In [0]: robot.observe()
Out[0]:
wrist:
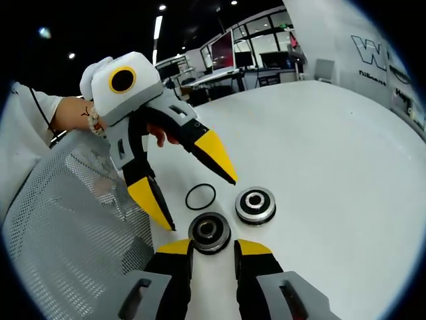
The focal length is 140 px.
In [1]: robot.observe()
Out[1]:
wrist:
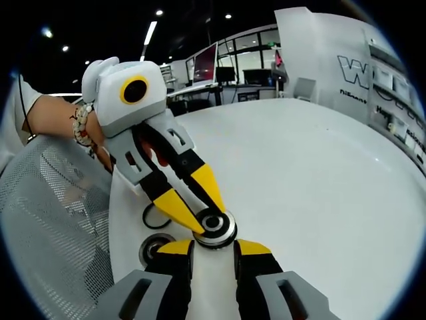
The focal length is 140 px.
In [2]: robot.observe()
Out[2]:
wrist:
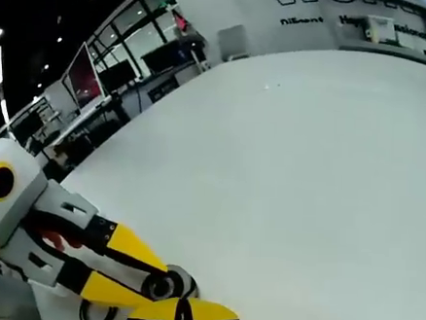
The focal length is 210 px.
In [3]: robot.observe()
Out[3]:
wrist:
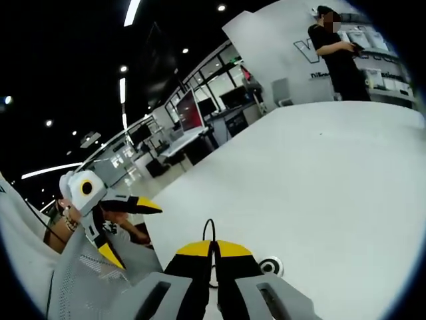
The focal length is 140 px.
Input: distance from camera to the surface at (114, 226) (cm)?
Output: about 68 centimetres
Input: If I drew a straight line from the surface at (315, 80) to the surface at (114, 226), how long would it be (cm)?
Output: about 269 centimetres
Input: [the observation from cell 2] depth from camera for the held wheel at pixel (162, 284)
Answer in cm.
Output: about 12 centimetres
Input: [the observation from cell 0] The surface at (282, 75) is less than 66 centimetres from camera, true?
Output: no
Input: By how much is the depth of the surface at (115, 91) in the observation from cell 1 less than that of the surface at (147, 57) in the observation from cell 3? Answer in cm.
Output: 183 centimetres
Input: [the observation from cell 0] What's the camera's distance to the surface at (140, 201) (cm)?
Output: about 10 centimetres
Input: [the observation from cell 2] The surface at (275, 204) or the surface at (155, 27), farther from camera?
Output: the surface at (155, 27)
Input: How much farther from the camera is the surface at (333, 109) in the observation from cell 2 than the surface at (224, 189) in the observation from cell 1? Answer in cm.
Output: 10 centimetres
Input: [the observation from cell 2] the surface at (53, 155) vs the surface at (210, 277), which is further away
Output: the surface at (53, 155)
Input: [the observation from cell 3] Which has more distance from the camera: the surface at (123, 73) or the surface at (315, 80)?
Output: the surface at (123, 73)
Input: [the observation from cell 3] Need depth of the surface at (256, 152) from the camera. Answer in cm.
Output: about 49 centimetres
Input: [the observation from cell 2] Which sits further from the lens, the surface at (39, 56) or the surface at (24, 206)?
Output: the surface at (39, 56)
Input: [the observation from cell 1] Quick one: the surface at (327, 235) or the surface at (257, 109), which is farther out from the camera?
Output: the surface at (257, 109)
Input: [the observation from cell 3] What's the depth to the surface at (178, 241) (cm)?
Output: about 28 centimetres
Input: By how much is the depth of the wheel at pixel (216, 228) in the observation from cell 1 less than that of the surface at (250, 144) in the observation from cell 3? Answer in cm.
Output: 47 centimetres
